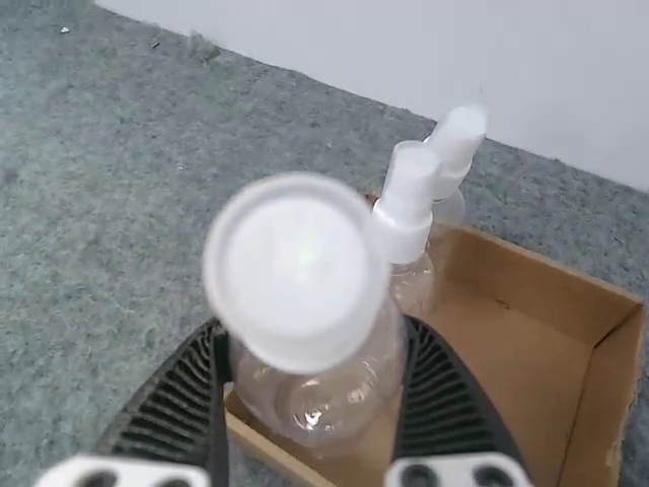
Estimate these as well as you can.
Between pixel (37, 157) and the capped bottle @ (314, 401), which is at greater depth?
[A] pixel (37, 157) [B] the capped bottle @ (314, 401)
[A] pixel (37, 157)
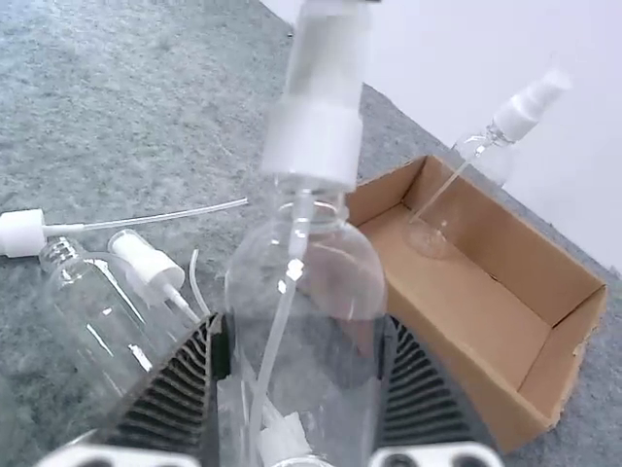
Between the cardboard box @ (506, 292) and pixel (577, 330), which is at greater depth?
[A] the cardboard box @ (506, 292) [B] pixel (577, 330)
[A] the cardboard box @ (506, 292)
